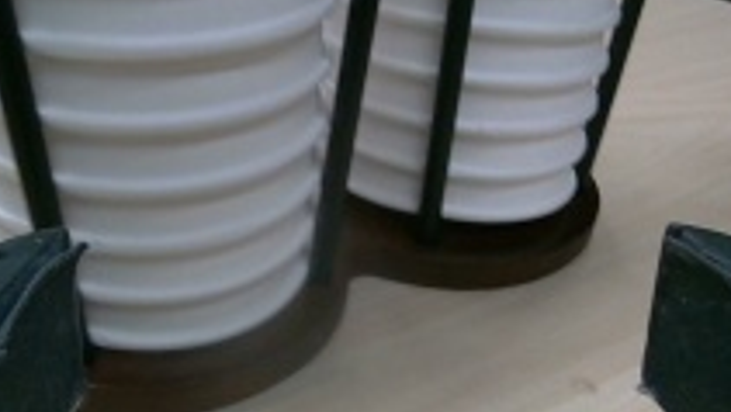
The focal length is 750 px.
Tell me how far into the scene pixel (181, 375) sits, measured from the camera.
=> 6.6in.
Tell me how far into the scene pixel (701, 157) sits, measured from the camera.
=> 12.6in.
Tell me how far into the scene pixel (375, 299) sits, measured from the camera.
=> 8.5in.
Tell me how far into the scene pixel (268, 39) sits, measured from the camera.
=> 5.6in.
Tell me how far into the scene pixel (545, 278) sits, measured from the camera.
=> 9.2in.
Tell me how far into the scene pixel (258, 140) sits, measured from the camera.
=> 6.1in.
